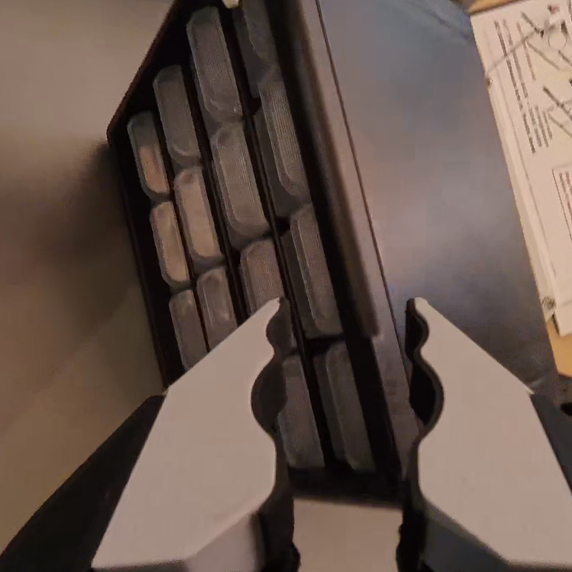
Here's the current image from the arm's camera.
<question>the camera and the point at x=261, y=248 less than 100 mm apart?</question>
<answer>no</answer>
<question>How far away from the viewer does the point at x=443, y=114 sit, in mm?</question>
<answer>239 mm</answer>
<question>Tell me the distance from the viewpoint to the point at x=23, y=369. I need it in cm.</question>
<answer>29.2 cm</answer>
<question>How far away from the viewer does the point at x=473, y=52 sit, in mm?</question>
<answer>281 mm</answer>
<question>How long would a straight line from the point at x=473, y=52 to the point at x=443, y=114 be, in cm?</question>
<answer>7.4 cm</answer>
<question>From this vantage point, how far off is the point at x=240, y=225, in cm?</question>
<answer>23.5 cm</answer>
